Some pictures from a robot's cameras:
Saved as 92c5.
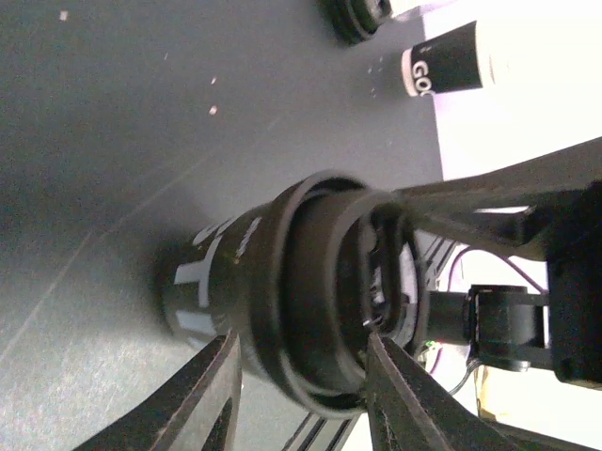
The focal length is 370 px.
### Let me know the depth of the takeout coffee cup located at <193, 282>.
146 millimetres

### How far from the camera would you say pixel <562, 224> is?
136 millimetres

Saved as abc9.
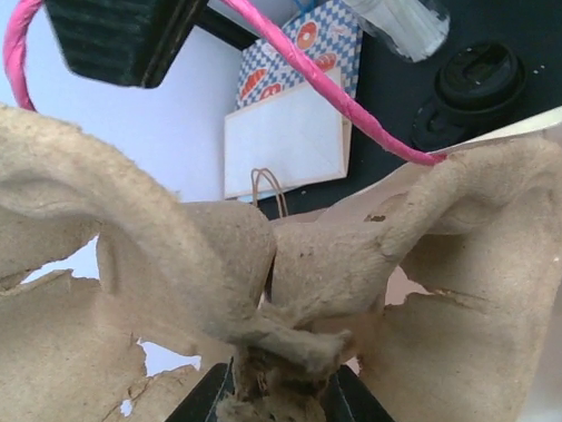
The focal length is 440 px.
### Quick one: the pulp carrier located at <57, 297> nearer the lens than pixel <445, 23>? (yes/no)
yes

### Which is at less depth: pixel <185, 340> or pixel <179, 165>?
pixel <185, 340>

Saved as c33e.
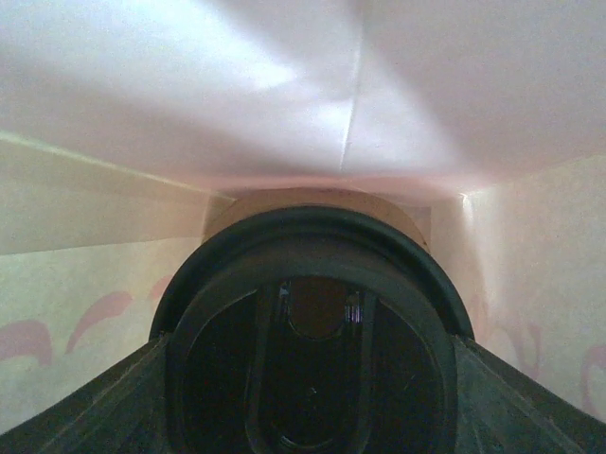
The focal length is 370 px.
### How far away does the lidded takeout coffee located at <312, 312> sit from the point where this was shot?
88 millimetres

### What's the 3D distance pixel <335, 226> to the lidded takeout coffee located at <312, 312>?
22 millimetres

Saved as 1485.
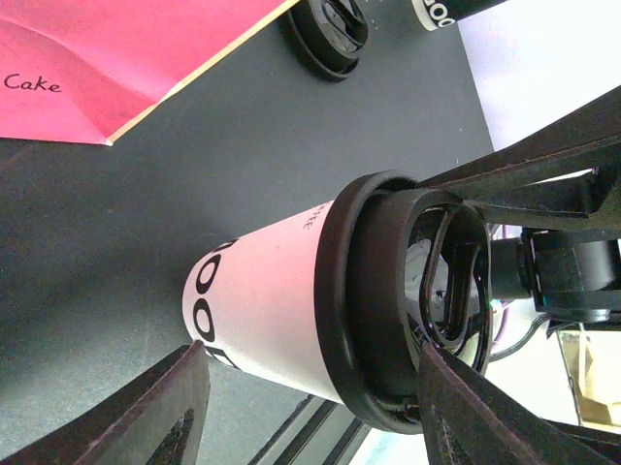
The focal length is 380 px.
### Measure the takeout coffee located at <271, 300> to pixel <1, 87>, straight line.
110 millimetres

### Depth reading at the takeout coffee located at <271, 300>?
122 millimetres

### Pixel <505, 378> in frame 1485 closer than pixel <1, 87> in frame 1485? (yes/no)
no

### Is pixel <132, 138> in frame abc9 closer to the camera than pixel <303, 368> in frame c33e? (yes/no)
no

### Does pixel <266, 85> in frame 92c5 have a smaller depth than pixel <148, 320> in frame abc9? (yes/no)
no

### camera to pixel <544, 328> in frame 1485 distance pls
654 millimetres

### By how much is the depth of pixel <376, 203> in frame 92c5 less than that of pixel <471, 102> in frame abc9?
299 millimetres

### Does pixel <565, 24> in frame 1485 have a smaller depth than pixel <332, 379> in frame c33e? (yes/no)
no

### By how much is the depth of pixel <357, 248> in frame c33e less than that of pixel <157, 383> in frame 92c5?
87 millimetres

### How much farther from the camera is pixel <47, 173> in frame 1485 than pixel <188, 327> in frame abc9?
24 millimetres

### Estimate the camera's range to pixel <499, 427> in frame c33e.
73 millimetres

